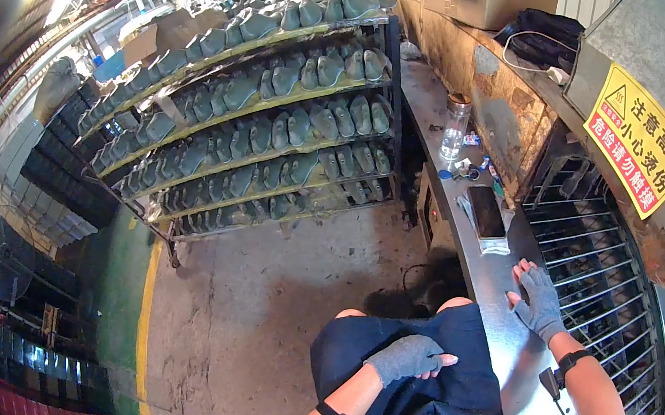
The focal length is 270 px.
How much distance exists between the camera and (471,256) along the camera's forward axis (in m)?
0.551

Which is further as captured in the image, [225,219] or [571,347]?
[225,219]

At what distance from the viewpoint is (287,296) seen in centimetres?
127.6

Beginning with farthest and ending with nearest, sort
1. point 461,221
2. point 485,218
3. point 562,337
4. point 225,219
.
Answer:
1. point 225,219
2. point 485,218
3. point 461,221
4. point 562,337

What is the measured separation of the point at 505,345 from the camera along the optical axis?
0.415 meters

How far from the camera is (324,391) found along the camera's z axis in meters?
0.416

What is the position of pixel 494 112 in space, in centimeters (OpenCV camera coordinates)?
(45.7, -28.7, 62.4)

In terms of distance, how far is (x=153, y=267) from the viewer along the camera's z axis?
153.5 cm

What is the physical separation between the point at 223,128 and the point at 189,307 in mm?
1018

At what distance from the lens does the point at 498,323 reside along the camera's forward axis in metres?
0.447

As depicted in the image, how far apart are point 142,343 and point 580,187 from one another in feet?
7.427

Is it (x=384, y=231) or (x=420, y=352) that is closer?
(x=420, y=352)

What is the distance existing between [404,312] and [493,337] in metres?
0.695

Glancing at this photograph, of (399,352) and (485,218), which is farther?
(485,218)

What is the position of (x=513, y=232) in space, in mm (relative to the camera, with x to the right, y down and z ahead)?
(453, 56, 552)

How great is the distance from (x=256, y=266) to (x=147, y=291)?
912 millimetres

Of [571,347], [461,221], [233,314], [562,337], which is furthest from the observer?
[233,314]

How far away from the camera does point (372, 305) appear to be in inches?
45.76

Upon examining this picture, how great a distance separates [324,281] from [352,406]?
0.943m

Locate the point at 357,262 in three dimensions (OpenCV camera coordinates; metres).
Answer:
(0.124, 0.275, 1.307)

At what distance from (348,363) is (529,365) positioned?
1.472 ft

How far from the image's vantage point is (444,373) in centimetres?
40.3

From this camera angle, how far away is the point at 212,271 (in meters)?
1.418
